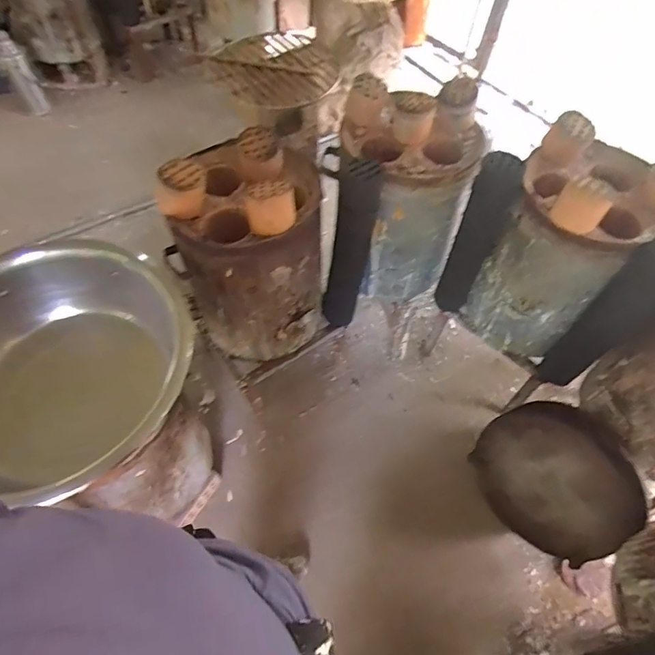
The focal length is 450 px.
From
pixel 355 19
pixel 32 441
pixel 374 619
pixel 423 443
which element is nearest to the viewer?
pixel 32 441

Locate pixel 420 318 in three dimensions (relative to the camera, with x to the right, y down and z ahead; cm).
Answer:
(38.0, -3.5, 184.6)

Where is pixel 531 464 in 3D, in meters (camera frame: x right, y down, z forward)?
(0.600, 0.404, 1.328)

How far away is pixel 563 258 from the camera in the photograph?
1078 millimetres

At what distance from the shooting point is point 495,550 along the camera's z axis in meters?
1.37

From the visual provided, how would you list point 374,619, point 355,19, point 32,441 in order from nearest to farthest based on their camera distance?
point 32,441
point 374,619
point 355,19

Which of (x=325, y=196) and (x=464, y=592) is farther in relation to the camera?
(x=464, y=592)

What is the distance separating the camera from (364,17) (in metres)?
2.17

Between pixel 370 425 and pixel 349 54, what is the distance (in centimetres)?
195.7

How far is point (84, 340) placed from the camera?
1149 mm

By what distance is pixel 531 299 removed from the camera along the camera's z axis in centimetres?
121.2

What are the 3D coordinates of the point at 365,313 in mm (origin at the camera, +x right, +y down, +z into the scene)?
(152, -56, 1818)

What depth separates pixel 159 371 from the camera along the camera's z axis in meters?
1.13

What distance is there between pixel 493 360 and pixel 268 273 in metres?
1.05

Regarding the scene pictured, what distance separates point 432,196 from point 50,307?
991 millimetres

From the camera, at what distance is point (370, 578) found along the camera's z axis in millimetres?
1364

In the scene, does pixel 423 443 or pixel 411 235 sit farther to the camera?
pixel 423 443

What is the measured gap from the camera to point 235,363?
141.1cm

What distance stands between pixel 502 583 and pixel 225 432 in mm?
970

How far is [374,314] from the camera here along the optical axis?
1.82 metres

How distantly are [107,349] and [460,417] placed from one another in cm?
114.0

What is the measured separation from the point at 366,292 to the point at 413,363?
42.5cm

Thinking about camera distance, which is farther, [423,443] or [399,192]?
[423,443]
